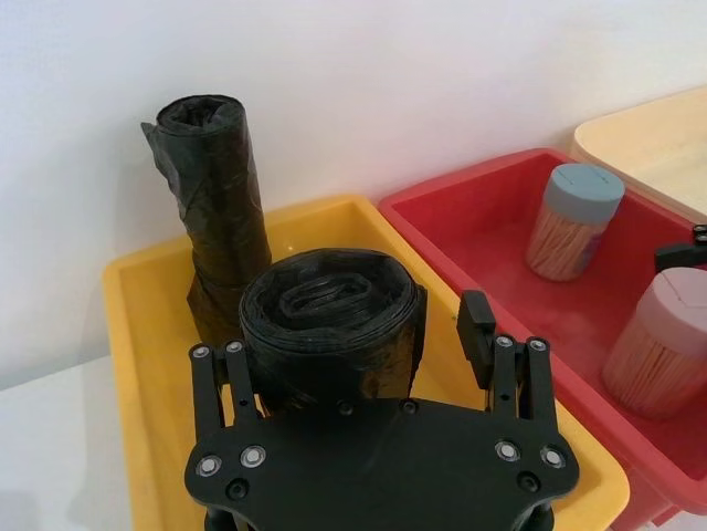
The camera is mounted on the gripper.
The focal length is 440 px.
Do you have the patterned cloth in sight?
No

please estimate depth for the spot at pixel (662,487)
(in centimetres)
About 17.1 cm

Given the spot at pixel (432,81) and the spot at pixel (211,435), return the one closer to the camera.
The spot at pixel (211,435)

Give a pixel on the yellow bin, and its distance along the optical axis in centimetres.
(145,321), 27.4 cm

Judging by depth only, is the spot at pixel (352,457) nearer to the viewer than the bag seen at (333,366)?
Yes

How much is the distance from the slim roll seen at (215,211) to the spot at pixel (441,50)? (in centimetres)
About 18.7 cm

